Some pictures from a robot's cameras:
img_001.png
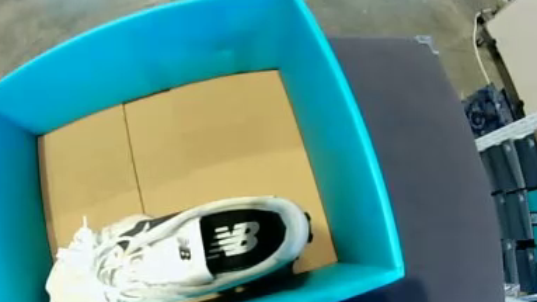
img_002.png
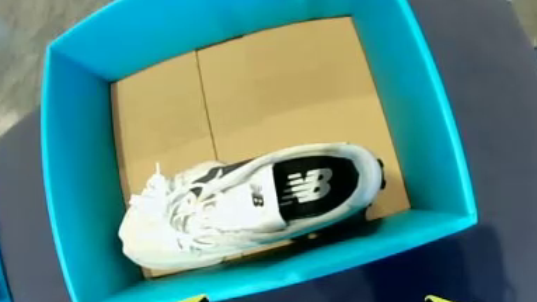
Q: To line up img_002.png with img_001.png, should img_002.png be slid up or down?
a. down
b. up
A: a
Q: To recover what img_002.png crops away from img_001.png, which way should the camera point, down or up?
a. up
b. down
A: a
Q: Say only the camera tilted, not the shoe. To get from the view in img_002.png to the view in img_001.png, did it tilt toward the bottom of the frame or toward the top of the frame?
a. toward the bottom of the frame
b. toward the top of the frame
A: b
